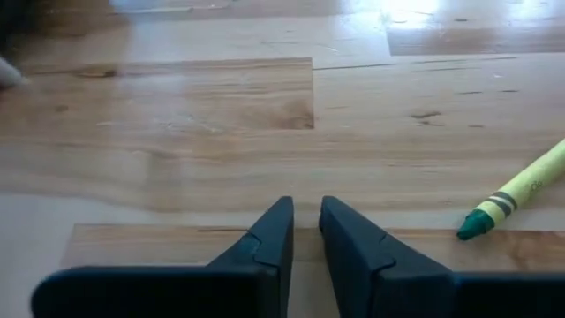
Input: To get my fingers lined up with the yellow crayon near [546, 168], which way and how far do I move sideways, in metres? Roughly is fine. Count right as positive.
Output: +0.08
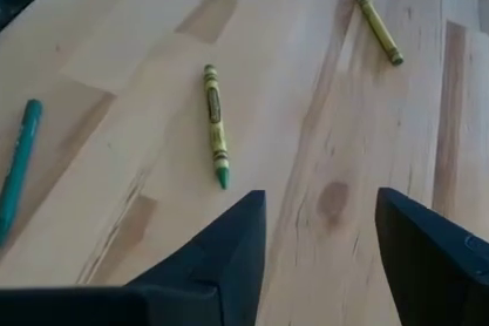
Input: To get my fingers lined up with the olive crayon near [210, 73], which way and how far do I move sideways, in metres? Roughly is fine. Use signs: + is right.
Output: -0.06
